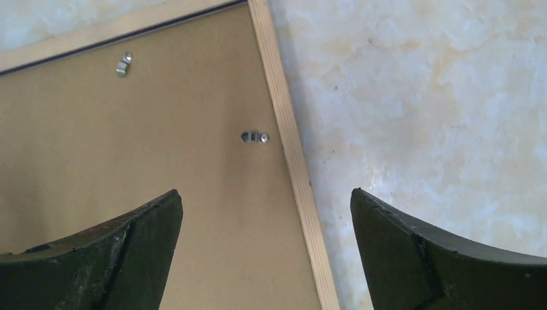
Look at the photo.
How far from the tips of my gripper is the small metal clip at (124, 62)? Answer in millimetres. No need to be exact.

181

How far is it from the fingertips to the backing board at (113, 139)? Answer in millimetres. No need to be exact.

169

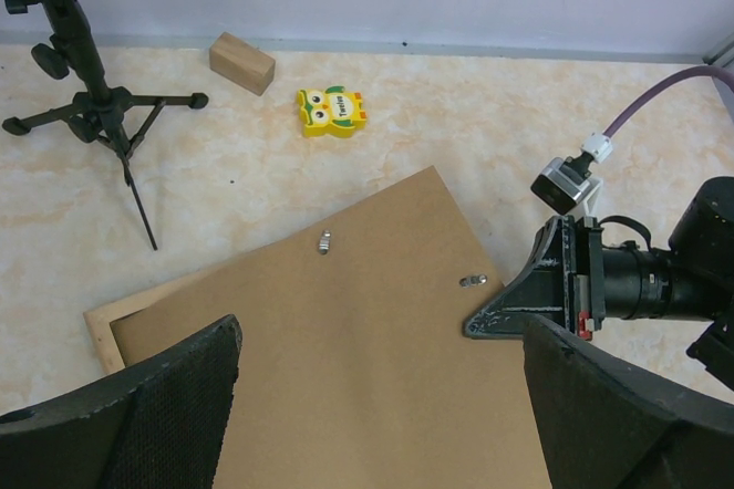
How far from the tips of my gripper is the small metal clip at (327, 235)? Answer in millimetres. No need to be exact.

289

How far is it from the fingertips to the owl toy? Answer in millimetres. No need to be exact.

401

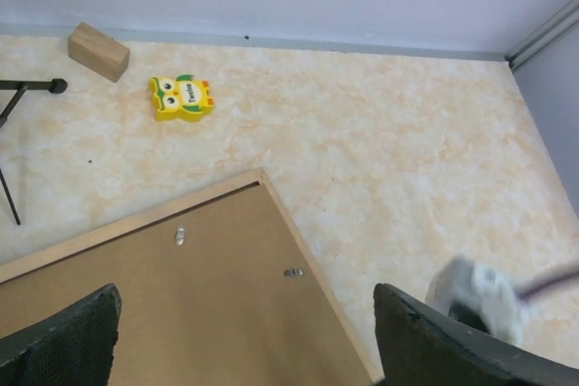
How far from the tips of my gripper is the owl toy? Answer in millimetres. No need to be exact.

402

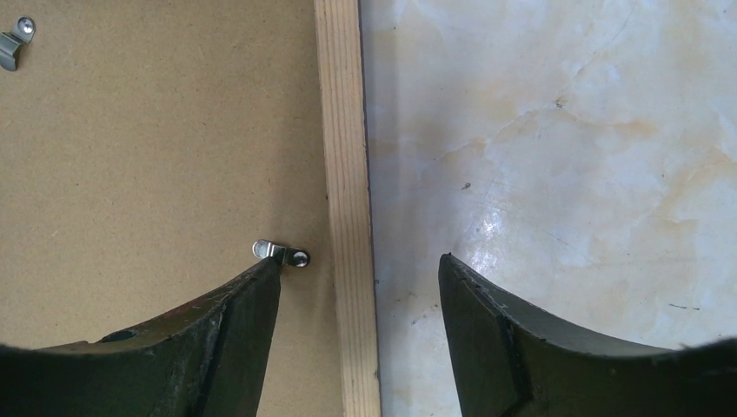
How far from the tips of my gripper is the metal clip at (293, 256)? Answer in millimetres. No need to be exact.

26

